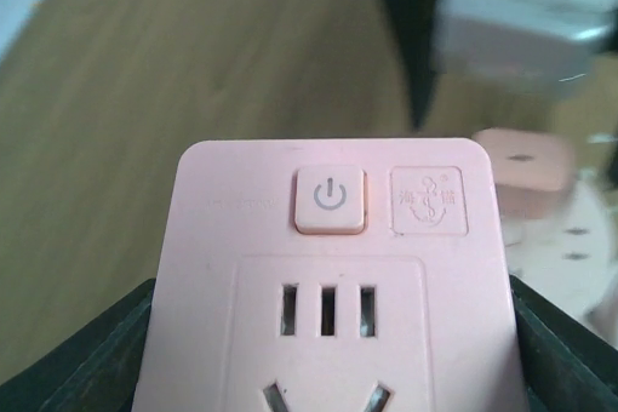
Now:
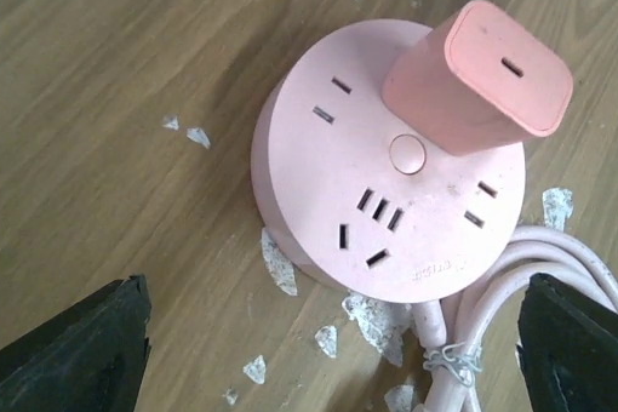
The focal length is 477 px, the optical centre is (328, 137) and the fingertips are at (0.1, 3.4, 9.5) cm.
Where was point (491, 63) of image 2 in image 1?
[504, 163]
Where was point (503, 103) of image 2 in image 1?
[523, 182]
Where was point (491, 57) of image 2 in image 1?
[502, 160]
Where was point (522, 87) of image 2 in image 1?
[532, 167]
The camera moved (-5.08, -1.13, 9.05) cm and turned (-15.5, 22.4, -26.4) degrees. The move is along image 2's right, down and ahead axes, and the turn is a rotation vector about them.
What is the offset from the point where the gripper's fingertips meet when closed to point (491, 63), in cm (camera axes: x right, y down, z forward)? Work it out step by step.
In image 1: (504, 163)
Lens distortion: small
Corrected for the turn = (504, 163) rotated by (15.5, -22.4, 26.4) degrees = (317, 68)
Disparity in x = 317 − 491 = -174 px
Pixels from centre = 317 − 328 = -11 px
Depth = (focal length × move right − pixels from centre × move ahead) / disparity = (477 × (-5.08) − (-11) × 9.05) / (-174) = (-2423.16 − (-99.55)) / (-174) = -2323.61 / (-174) = 13.4 cm
Right of the camera = (x − centre x) × depth / focal length = (491 − 328) × 13.4 / 477 = 4.6 cm
Down from the camera = (y − centre y) × depth / focal length = (63 − 137) × 13.4 / 477 = -2.1 cm
Offset = (right, down, depth) − fingertips = (4.6, -2.1, 13.4) − (0.1, 3.4, 9.5) = (4.5, -5.5, 3.9) cm
Between the fingers? no
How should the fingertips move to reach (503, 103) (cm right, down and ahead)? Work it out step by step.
In image 1: (523, 182)
Lens distortion: small
Corrected for the turn = (523, 182) rotated by (15.5, -22.4, 26.4) degrees = (323, 92)
Disparity in x = 323 − 503 = -180 px
Pixels from centre = 323 − 328 = -5 px
Depth = (focal length × move right − pixels from centre × move ahead) / disparity = (477 × (-5.08) − (-5) × 9.05) / (-180) = (-2423.16 − (-45.25)) / (-180) = -2377.91 / (-180) = 13.2 cm
Right of the camera = (x − centre x) × depth / focal length = (503 − 328) × 13.2 / 477 = 4.8 cm
Down from the camera = (y − centre y) × depth / focal length = (103 − 137) × 13.2 / 477 = -0.9 cm
Offset = (right, down, depth) − fingertips = (4.8, -0.9, 13.2) − (0.1, 3.4, 9.5) = (4.7, -4.3, 3.7) cm
Between the fingers? no
